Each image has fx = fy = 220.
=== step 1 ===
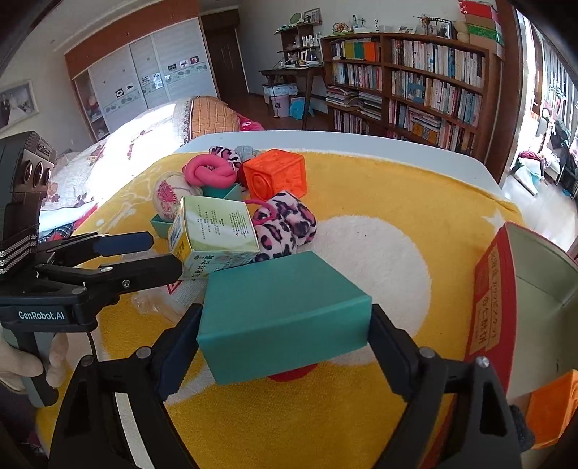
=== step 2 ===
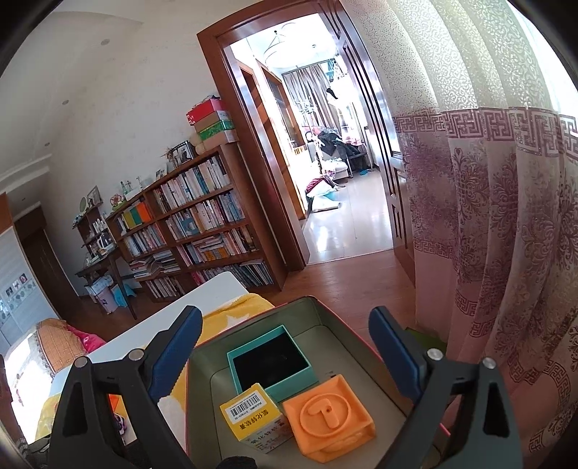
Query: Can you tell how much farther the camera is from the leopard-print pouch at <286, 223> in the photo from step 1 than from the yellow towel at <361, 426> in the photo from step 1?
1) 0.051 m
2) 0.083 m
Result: 2
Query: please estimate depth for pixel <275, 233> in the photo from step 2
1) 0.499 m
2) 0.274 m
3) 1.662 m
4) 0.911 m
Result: 3
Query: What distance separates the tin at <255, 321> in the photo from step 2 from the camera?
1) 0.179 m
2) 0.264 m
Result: 2
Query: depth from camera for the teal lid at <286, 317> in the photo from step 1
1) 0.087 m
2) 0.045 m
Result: 1
